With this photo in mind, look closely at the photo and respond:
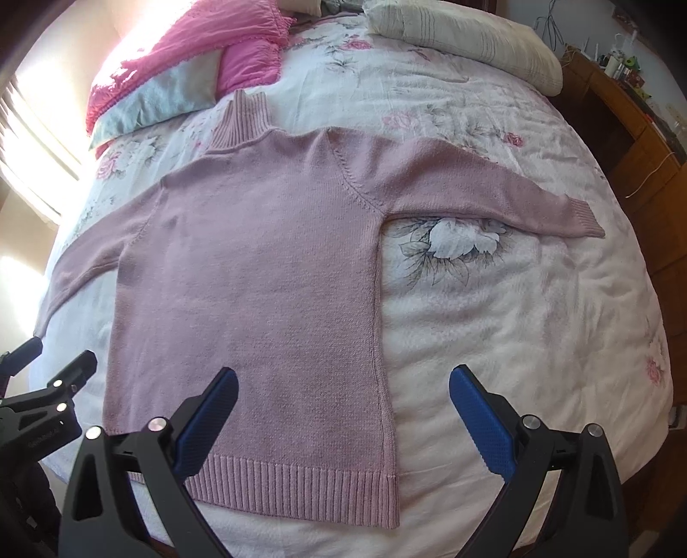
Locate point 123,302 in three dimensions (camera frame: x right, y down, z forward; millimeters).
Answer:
(-352, 17, 312)

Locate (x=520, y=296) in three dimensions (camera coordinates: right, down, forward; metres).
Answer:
(0.230, 0.006, 0.288)

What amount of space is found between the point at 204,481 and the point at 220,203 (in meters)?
0.399

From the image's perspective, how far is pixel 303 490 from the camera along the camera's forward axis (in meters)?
0.227

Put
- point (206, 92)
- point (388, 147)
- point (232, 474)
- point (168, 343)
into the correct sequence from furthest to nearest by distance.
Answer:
point (206, 92) → point (388, 147) → point (168, 343) → point (232, 474)

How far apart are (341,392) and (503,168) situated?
43.4 centimetres

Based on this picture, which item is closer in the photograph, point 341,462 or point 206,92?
point 341,462

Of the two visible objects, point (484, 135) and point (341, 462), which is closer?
point (341, 462)

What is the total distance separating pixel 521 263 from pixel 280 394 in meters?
0.350

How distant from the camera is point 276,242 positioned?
0.324 metres

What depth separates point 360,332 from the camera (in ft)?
0.908

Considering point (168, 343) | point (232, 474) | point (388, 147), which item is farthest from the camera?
point (388, 147)

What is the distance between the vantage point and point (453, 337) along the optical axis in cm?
28.0

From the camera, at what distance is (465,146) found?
1.234 feet

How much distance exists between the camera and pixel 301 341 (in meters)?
0.279

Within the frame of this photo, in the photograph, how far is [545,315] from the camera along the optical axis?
27.6cm

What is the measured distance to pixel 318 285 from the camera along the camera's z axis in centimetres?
29.9

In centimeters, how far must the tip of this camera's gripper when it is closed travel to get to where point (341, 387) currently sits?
14.6

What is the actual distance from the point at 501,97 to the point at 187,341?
0.866 m

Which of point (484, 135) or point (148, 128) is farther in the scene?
point (148, 128)

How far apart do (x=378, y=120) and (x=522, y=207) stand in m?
0.282

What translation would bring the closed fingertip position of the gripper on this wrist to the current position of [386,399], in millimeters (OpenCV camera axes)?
(42, 73, 120)

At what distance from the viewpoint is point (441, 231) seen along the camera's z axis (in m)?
0.320

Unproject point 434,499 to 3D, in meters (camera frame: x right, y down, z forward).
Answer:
(0.104, 0.237, 0.218)

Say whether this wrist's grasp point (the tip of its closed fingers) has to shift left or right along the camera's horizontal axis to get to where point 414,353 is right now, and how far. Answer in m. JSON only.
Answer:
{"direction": "right", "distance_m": 0.075}

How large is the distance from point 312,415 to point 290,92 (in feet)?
1.806

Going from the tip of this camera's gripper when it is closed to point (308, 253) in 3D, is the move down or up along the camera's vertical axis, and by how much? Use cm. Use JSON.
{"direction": "up", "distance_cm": 8.2}
